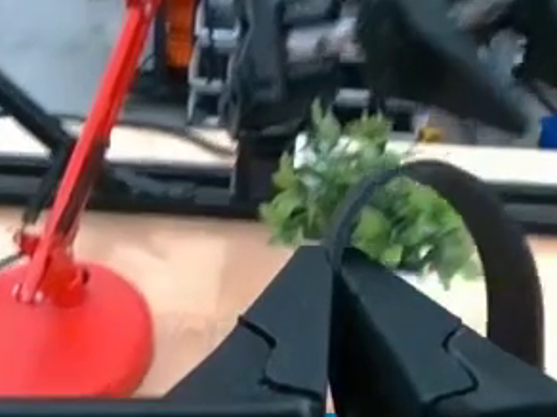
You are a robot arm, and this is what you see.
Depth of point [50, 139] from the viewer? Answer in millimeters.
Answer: Somewhere near 541 millimeters.
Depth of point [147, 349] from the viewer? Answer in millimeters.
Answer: Somewhere near 428 millimeters.
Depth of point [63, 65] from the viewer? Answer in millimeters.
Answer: Somewhere near 3038 millimeters.
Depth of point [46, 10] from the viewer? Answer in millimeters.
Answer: Somewhere near 3734 millimeters.
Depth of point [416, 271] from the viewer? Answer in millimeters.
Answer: Somewhere near 429 millimeters.
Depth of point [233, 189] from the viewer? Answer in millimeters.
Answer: Somewhere near 596 millimeters.
